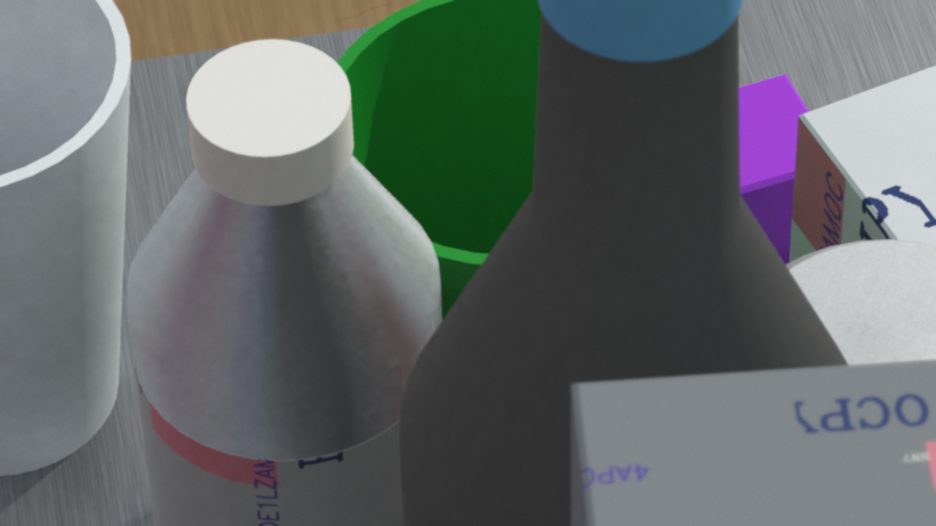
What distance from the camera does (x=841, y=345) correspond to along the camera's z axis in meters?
0.736

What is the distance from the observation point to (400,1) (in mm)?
2254

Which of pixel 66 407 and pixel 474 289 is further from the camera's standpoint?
pixel 66 407

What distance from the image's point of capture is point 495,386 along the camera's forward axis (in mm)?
612

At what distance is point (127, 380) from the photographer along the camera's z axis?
89.5 centimetres

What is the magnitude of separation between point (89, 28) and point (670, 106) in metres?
0.293

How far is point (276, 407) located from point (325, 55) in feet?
0.219

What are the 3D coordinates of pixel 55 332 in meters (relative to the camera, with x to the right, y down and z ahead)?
(-0.088, 0.015, 0.842)

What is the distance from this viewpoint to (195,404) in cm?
74.4

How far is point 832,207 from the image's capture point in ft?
2.777

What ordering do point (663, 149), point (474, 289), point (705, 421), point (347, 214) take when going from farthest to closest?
1. point (347, 214)
2. point (474, 289)
3. point (663, 149)
4. point (705, 421)

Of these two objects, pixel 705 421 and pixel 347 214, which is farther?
pixel 347 214

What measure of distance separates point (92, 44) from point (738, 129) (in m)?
0.280

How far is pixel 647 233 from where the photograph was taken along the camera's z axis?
1.919 ft

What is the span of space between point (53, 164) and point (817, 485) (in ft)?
1.116

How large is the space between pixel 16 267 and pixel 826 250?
0.174m

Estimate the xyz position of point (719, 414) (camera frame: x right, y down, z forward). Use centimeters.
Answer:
(3.1, 1.9, 49.4)

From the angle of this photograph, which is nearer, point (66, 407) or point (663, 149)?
point (663, 149)

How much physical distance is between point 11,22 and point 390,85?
3.29 inches

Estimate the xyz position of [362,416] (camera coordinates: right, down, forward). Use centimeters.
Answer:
(-2.0, 2.9, 74.5)

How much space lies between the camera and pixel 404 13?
841mm

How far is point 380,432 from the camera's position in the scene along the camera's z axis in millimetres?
752

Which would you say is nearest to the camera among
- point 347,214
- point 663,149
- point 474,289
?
point 663,149
